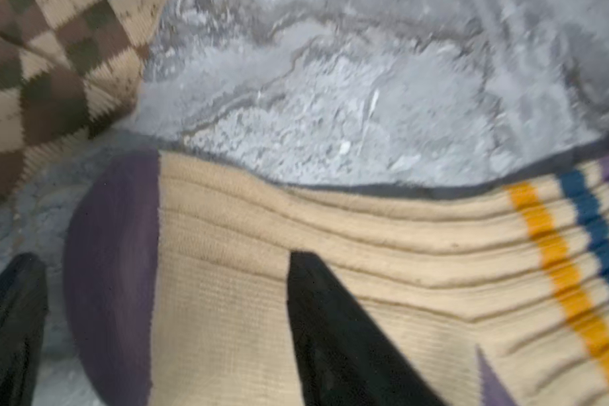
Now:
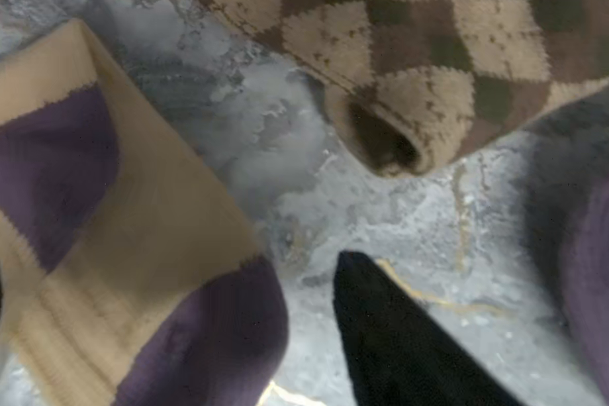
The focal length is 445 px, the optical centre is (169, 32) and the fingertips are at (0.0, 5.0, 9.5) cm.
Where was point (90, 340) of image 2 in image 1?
out of view
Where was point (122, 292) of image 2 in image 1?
out of view
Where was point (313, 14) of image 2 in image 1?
out of view
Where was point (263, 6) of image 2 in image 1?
out of view
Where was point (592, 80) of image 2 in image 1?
[66, 135]
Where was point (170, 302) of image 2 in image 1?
out of view
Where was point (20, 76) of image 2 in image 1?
out of view
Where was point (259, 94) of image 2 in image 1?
out of view
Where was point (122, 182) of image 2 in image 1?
out of view
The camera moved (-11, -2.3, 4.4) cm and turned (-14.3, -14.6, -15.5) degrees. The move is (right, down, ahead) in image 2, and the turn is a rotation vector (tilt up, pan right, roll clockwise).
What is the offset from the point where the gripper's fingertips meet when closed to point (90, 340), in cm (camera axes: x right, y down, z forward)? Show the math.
In image 1: out of view, so can't triangulate
Estimated depth ≈ 12.5 cm
Right of the camera ≈ -2.2 cm
Down from the camera ≈ 8.1 cm
Offset = (right, down, depth) − fingertips = (-2.2, 8.1, 12.5) − (0.0, 5.0, 9.5) = (-2.2, 3.1, 3.0) cm
Between the fingers? no
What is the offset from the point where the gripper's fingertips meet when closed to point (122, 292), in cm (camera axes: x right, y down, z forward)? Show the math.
In image 1: out of view, so can't triangulate
Estimated depth ≈ 12.4 cm
Right of the camera ≈ -1.3 cm
Down from the camera ≈ 6.8 cm
Offset = (right, down, depth) − fingertips = (-1.3, 6.8, 12.4) − (0.0, 5.0, 9.5) = (-1.3, 1.8, 2.9) cm
Between the fingers? no
